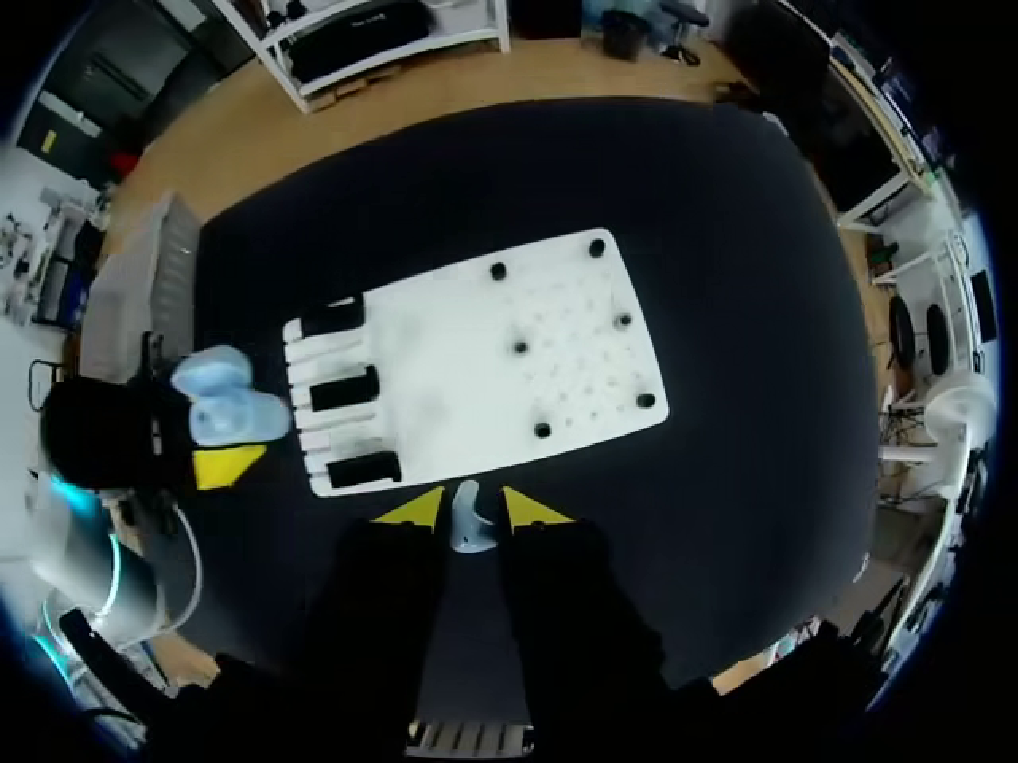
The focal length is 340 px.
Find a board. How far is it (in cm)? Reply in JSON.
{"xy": [479, 366], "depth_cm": 24.9}
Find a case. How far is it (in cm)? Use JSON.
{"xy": [225, 406], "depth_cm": 11.2}
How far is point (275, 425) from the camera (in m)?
0.133
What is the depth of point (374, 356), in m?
0.258
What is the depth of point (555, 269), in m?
0.251
